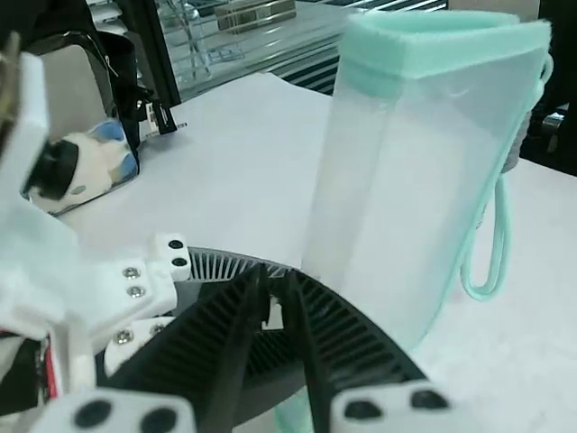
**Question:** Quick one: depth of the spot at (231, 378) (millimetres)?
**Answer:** Around 94 mm

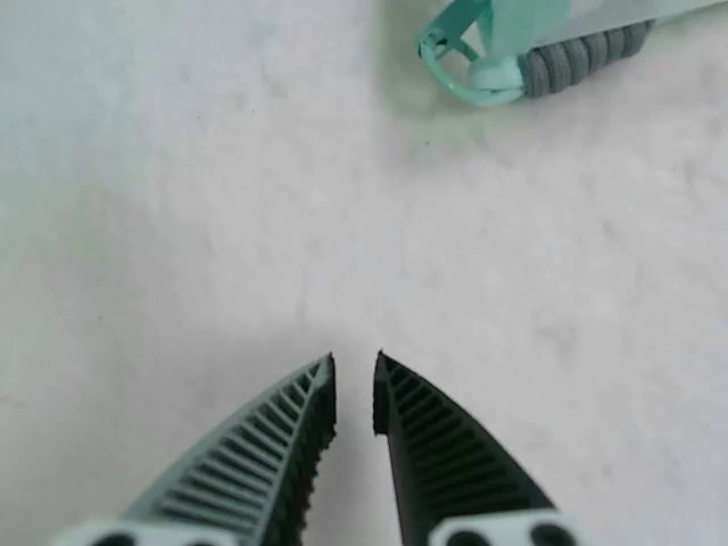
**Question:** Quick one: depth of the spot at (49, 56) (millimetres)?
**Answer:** Around 198 mm

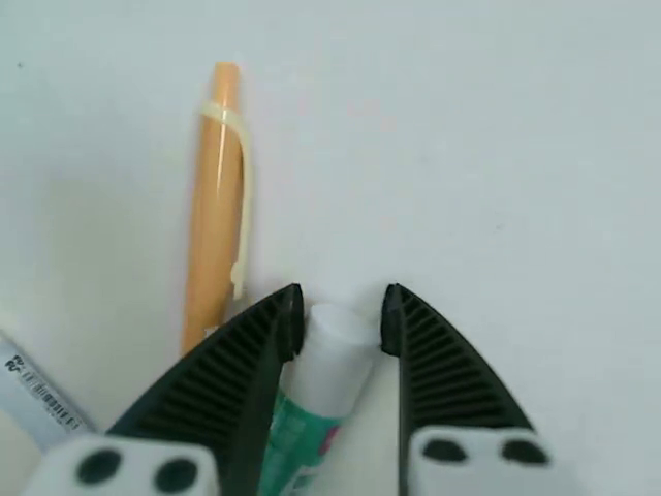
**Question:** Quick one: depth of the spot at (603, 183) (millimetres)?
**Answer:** Around 124 mm

